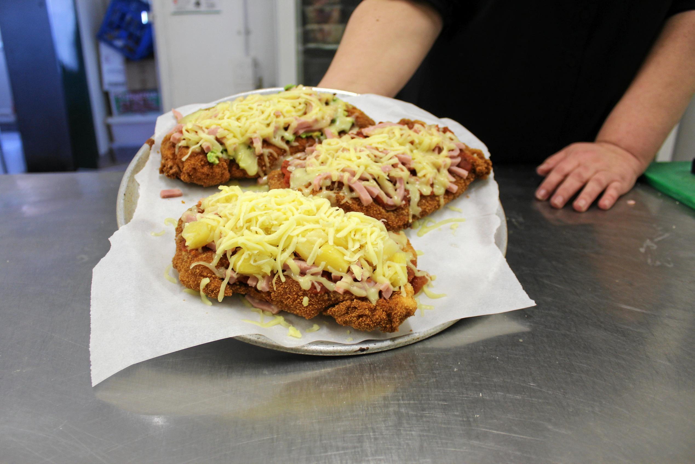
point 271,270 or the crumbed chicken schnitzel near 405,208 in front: point 271,270
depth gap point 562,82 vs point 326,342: 36.4 cm
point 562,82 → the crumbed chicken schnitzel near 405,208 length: 37.6 cm
